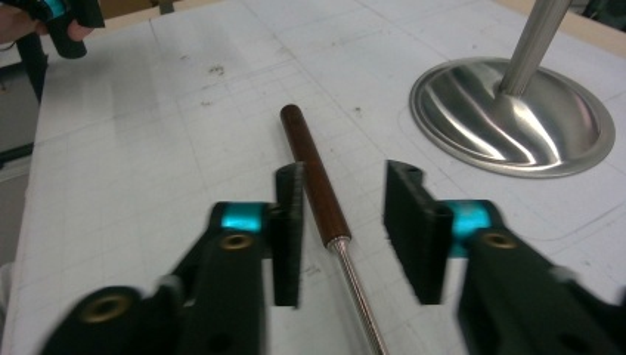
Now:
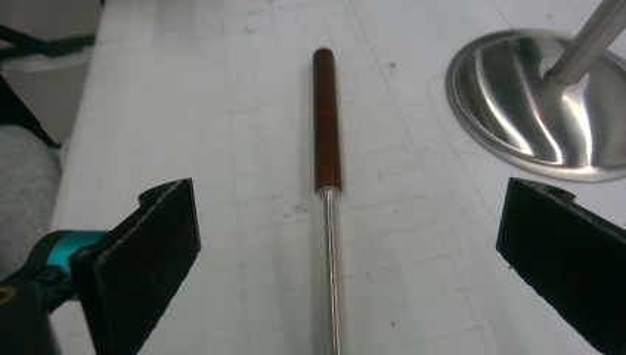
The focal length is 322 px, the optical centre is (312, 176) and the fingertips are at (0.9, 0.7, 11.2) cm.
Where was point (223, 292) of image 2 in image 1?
out of view
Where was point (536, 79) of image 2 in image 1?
[485, 97]
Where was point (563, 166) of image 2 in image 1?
[537, 165]
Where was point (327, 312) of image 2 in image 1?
out of view
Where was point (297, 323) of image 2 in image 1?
out of view
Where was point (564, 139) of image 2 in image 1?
[529, 142]
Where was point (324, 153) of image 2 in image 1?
[323, 204]
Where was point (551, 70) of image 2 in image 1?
[500, 85]
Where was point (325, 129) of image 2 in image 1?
[316, 180]
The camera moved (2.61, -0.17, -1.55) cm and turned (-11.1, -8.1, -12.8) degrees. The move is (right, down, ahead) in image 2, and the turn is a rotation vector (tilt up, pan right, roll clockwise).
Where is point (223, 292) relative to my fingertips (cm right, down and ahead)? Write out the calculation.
Same point in image 1: out of view, so can't triangulate
Depth by eye ≈ 18.2 cm
Right of the camera = (x - centre x) × depth / focal length = (223 - 312) × 18.2 / 322 = -5.0 cm
Down from the camera = (y - centre y) × depth / focal length = (292 - 176) × 18.2 / 322 = 6.6 cm
Offset = (right, down, depth) - fingertips = (-5.0, 6.6, 18.2) - (0.9, 0.7, 11.2) = (-5.9, 5.9, 7.0) cm
Would the fingertips close on that exact spot? no
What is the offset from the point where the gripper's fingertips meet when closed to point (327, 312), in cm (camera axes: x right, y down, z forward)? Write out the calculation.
Same point in image 1: out of view, so can't triangulate
Depth by eye ≈ 17.3 cm
Right of the camera = (x - centre x) × depth / focal length = (327 - 312) × 17.3 / 322 = 0.8 cm
Down from the camera = (y - centre y) × depth / focal length = (312 - 176) × 17.3 / 322 = 7.3 cm
Offset = (right, down, depth) - fingertips = (0.8, 7.3, 17.3) - (0.9, 0.7, 11.2) = (-0.1, 6.6, 6.1) cm
Would the fingertips close on that exact spot? no
